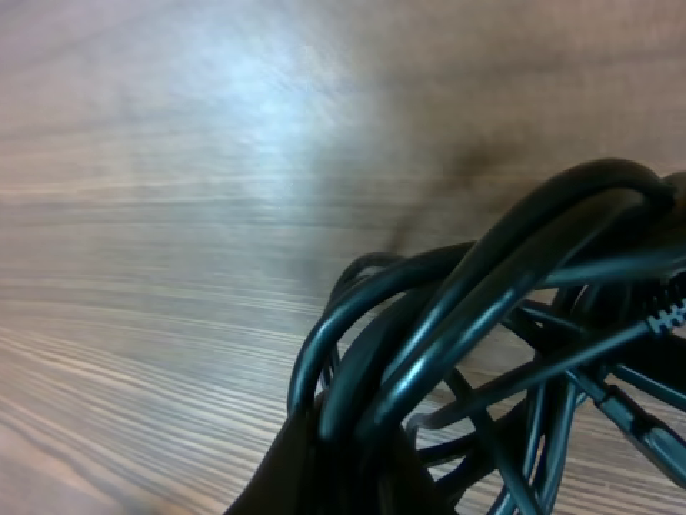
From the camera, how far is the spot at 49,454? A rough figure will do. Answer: 44 cm.
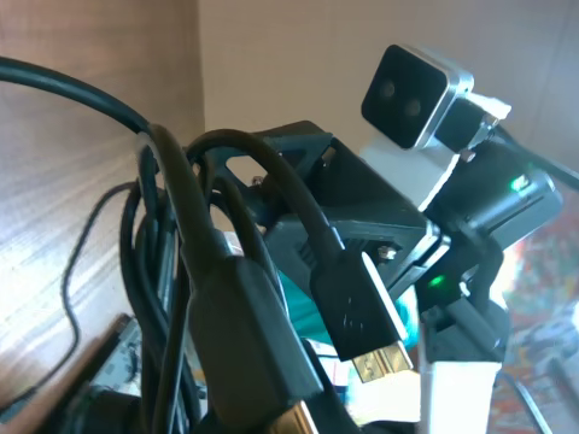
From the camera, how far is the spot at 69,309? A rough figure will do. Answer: 46 cm.
